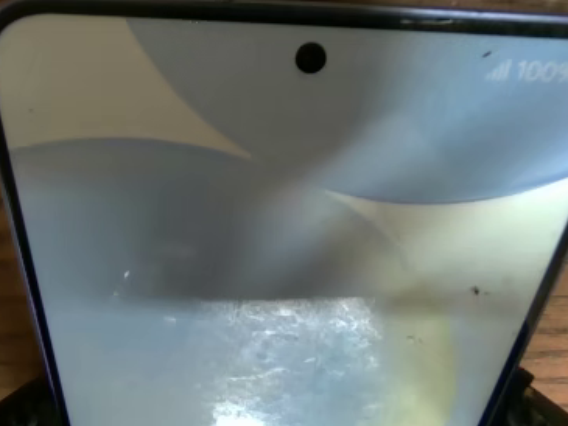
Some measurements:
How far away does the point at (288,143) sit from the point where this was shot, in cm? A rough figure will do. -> 6 centimetres.
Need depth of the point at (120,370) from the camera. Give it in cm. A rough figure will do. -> 8 centimetres.
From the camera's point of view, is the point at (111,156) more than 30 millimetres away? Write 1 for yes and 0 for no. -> 1
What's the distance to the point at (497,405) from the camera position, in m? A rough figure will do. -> 0.08 metres.
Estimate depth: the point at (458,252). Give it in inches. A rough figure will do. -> 3 inches.
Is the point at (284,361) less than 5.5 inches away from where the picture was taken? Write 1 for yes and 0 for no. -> 1
